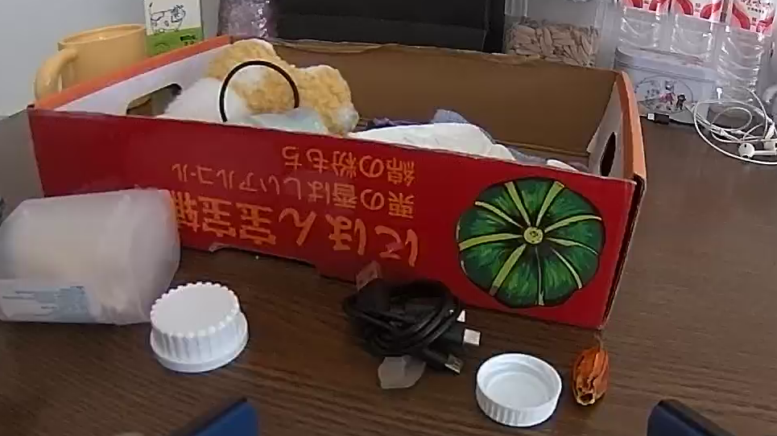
Measured point to point, the jar located at [82, 257] and the small white cap located at [518, 390] are 7.1 in apart.
In reality, the small white cap located at [518, 390] is 1.2 in wide.
The range from the camera to the large white lid located at [198, 325] is 8.4 in.
